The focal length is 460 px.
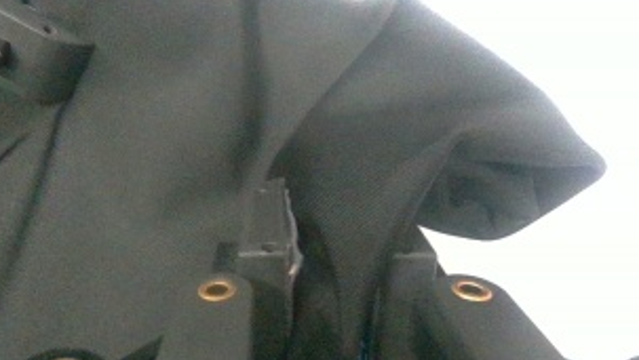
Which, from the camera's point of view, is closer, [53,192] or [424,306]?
[424,306]

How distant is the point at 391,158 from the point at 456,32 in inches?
1.30

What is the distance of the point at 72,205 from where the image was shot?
125 millimetres

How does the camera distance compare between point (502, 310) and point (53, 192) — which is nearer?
point (502, 310)

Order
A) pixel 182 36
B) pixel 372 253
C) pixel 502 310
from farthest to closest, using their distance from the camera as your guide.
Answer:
pixel 182 36 > pixel 372 253 > pixel 502 310

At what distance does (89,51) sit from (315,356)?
0.384ft

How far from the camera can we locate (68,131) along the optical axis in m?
0.14

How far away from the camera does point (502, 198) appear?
0.343 feet

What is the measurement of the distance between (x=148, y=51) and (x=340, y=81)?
6.8 cm

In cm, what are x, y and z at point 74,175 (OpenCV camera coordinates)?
(-7.3, -0.1, 12.9)

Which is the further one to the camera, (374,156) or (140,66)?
(140,66)

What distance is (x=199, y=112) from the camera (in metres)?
0.12

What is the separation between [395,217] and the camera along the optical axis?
9.0 centimetres

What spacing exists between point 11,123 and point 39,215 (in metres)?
0.04

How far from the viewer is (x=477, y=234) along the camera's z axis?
0.353 ft

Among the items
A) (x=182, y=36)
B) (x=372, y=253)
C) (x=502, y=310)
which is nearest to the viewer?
(x=502, y=310)

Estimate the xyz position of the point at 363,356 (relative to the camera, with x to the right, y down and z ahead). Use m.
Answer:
(0.008, 0.032, 0.082)

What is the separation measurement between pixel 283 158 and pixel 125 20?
0.08m

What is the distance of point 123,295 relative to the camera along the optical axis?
0.11m

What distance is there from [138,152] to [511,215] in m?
0.10

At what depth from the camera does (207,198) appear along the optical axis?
0.12 metres

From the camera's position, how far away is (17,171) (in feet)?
0.43

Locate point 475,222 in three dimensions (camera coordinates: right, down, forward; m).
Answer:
(0.035, 0.010, 0.108)
